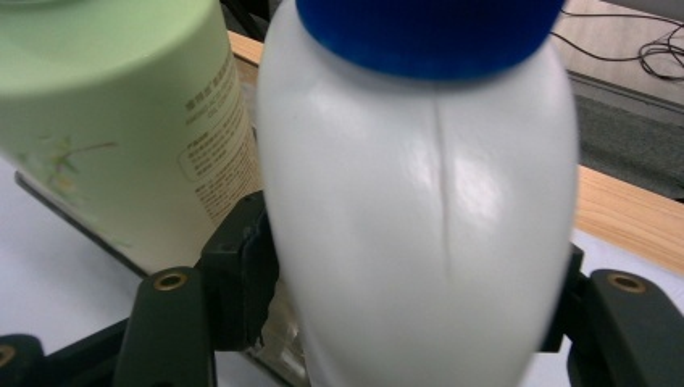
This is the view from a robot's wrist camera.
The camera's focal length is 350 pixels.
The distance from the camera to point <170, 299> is 2.5 inches.
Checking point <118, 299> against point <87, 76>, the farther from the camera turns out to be point <118, 299>.
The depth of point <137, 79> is 3.5 inches.
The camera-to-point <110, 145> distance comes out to 3.7 inches.
